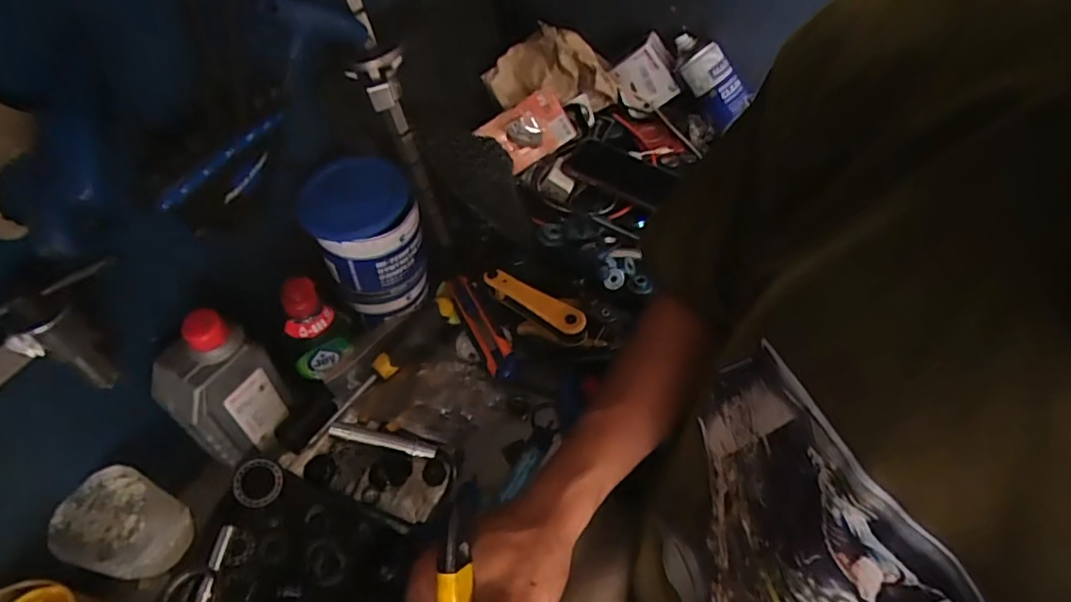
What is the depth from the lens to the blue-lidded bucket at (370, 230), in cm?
57.5
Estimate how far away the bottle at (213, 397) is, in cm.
50.5
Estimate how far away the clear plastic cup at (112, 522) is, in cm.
47.0
